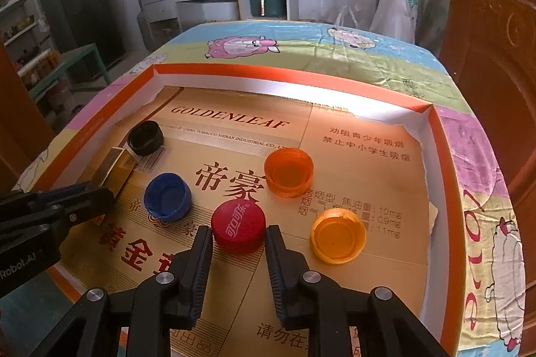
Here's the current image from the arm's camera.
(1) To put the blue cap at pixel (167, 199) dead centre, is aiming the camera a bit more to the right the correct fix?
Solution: No.
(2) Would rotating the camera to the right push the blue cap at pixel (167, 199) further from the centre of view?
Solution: Yes.
